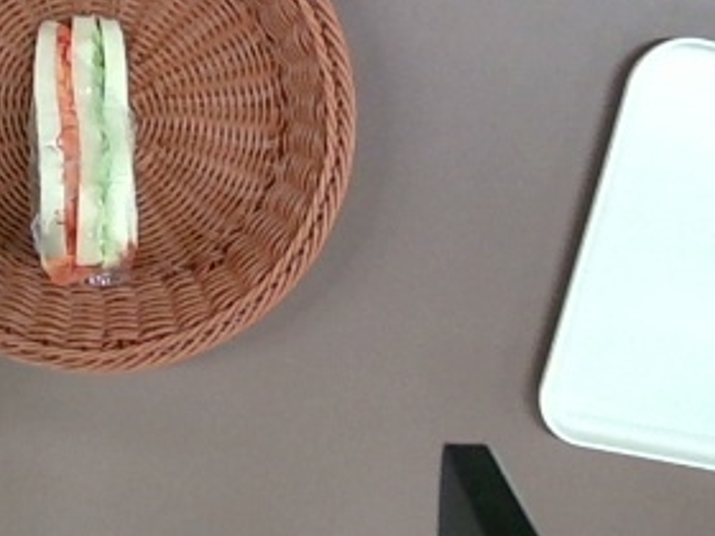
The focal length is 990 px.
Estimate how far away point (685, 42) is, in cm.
58.5
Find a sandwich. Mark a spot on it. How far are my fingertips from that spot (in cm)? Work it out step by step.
Where the fingertips would meet: at (158, 458), depth ~ 16.3 cm
Sandwich: at (85, 230), depth ~ 50.1 cm
Forward = object depth - fingertip depth = 50.1 - 16.3 = 33.8 cm
Right of the fingertips ~ -6.2 cm
Down from the fingertips ~ -0.7 cm
Distance = sqrt(forward**2 + right**2 + down**2) = sqrt(33.8**2 + (-6.2)**2 + (-0.7)**2) = 34.4 cm
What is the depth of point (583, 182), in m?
0.61
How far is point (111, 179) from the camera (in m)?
0.51
